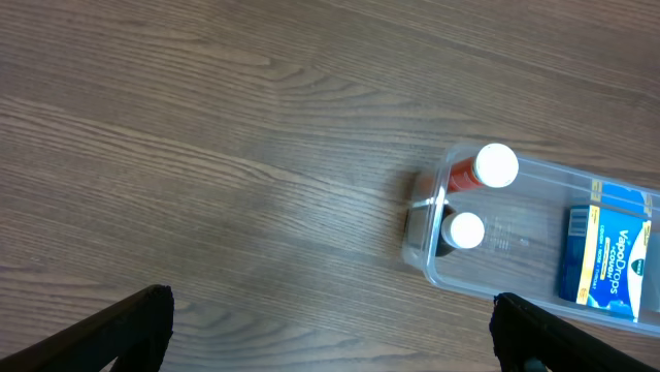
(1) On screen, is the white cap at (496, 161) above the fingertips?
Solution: Yes.
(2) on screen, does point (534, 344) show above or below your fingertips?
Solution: Below.
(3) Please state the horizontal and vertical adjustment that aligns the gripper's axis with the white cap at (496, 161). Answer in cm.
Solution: Right: 12.8 cm; down: 2.4 cm.
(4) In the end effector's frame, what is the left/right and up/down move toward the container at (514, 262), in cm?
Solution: Right: 22.0 cm; down: 18.6 cm.
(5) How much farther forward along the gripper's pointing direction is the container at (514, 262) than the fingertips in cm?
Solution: Around 24.8 cm.
